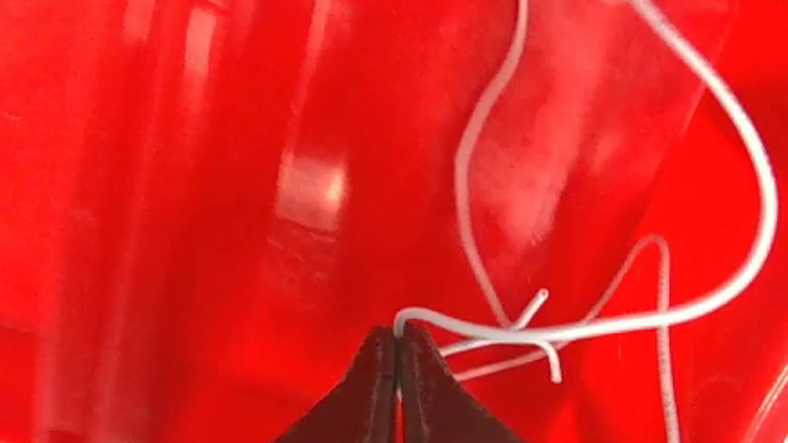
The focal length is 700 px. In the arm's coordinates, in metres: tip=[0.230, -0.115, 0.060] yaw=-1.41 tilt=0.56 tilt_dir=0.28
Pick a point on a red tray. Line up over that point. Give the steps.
Red tray: pixel (161, 65)
Where the gripper would land: (413, 266)
Offset right in the image ≈ -0.034 m
Offset up in the image ≈ 0.057 m
Image right, in the arm's axes = (cos(yaw), sin(yaw)) = (cos(-1.41), sin(-1.41)) = (0.160, -0.987)
Image up, in the arm's axes = (-sin(yaw), cos(yaw)) = (0.987, 0.160)
Move = offset right · image right + offset up · image up = -0.034 · (0.160, -0.987) + 0.057 · (0.987, 0.160) = (0.051, 0.043) m
New position = tip + move = (0.230, -0.115) + (0.051, 0.043) = (0.281, -0.072) m
Length of the move = √(0.051² + 0.043²) = 0.067 m
Lined up before the move (within 0.02 m)? 0.067 ≥ 0.02, so no
